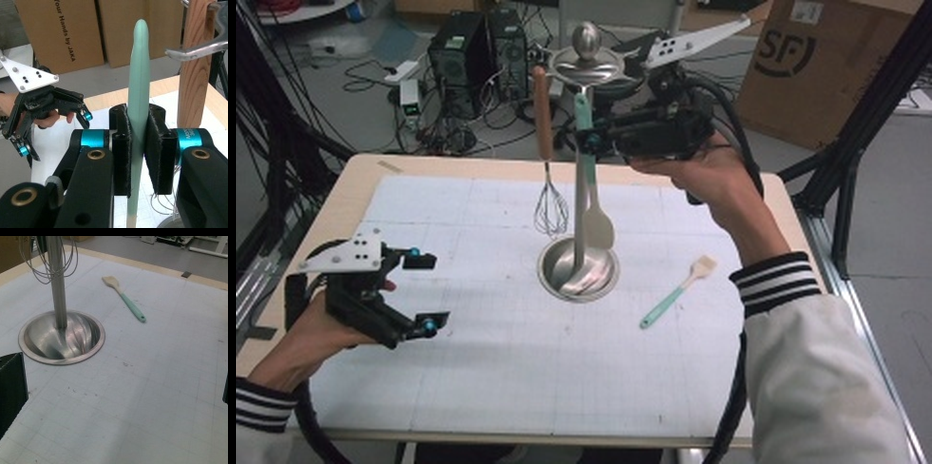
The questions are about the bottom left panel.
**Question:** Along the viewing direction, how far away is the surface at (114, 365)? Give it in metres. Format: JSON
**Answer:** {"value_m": 0.321}

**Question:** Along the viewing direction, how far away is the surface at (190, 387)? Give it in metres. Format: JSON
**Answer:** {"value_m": 0.307}

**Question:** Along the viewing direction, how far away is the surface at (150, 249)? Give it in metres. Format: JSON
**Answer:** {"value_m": 2.866}

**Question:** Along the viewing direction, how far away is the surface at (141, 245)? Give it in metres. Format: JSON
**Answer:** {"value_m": 2.943}

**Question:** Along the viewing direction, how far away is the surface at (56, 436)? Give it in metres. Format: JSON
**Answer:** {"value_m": 0.232}

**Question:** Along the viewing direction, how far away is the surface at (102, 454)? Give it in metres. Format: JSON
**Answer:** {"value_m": 0.224}

